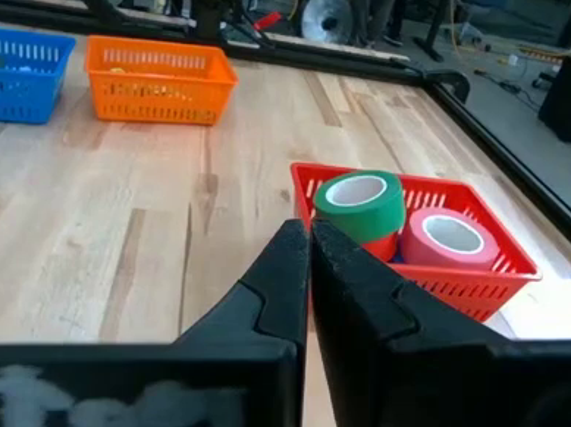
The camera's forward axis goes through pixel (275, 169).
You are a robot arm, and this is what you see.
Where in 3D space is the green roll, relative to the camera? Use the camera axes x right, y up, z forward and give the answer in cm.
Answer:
6.3, -2.5, 34.0
